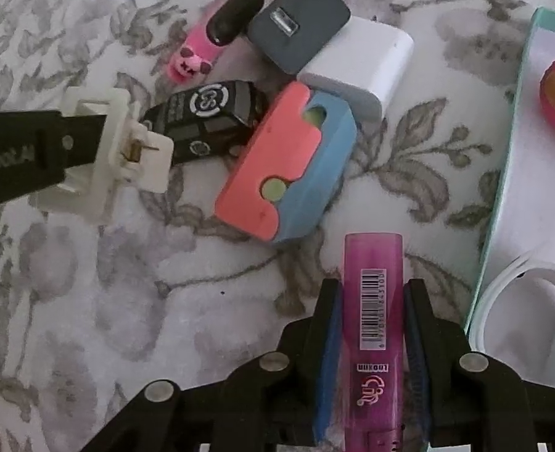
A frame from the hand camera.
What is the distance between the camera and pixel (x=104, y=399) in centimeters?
16.4cm from the camera.
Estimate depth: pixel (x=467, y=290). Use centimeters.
Around 13.6cm.
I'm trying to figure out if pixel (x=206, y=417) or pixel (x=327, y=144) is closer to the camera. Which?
The closer one is pixel (x=206, y=417).
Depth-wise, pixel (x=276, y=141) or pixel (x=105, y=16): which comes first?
Pixel (x=276, y=141), it seems.
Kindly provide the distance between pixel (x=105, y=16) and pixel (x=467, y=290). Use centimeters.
Just about 31.7cm.
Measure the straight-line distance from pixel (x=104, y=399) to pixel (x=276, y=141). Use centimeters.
Looks like 15.2cm.
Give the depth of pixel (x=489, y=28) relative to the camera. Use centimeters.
It's about 16.6cm away.
